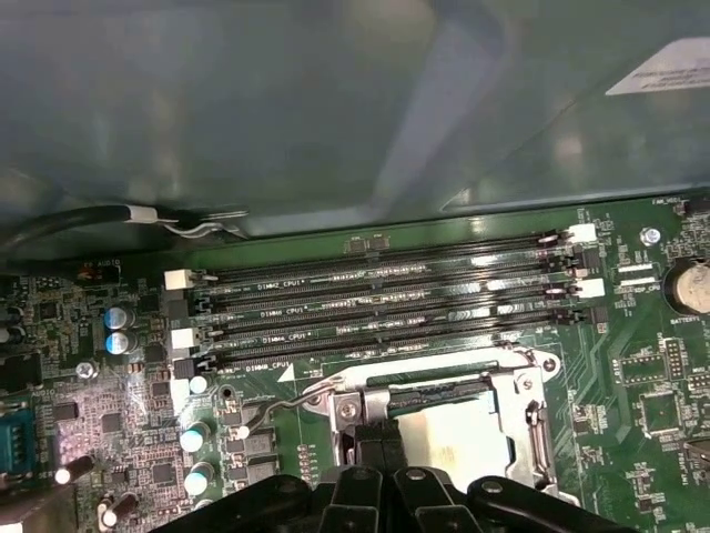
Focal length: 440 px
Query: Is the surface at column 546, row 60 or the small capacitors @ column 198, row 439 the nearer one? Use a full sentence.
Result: For the surface at column 546, row 60 versus the small capacitors @ column 198, row 439, closer to the camera is the surface at column 546, row 60.
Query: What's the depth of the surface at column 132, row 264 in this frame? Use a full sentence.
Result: Along the camera's viewing axis, the surface at column 132, row 264 is 0.167 m out.
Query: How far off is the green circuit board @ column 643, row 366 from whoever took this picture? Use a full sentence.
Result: From where the picture was taken, the green circuit board @ column 643, row 366 is about 0.179 m away.
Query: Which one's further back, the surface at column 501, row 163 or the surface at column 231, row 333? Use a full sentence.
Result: Of the surface at column 501, row 163 and the surface at column 231, row 333, the more distant from the viewpoint is the surface at column 231, row 333.
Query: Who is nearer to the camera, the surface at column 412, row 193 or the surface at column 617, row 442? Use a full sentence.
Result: Measured from the camera, the closer of the surface at column 412, row 193 and the surface at column 617, row 442 is the surface at column 412, row 193.
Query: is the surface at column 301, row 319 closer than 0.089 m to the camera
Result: No.
